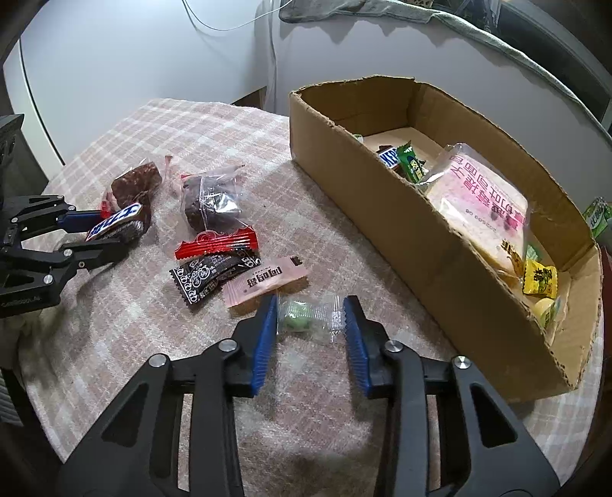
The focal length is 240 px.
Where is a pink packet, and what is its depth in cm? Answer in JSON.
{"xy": [281, 271], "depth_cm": 13.0}
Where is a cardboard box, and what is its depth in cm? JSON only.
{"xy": [489, 323], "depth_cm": 7.5}
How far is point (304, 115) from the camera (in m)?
0.134
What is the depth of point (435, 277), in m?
0.101
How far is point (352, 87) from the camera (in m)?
0.170
